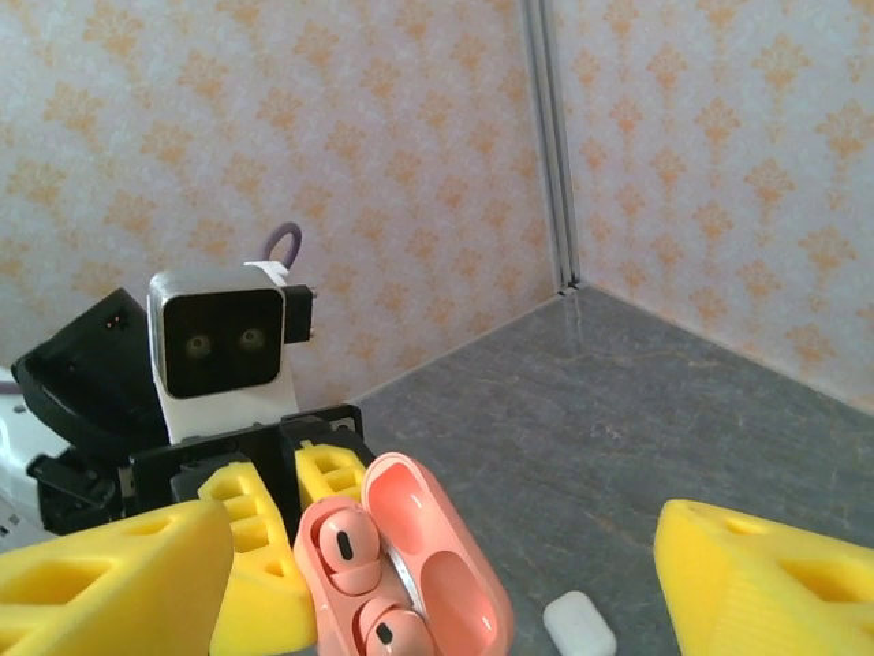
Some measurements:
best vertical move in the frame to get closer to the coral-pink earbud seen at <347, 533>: down
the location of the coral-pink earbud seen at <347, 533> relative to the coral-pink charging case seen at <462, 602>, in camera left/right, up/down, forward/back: 3.0 centimeters to the left, 1.6 centimeters up and 0.4 centimeters forward
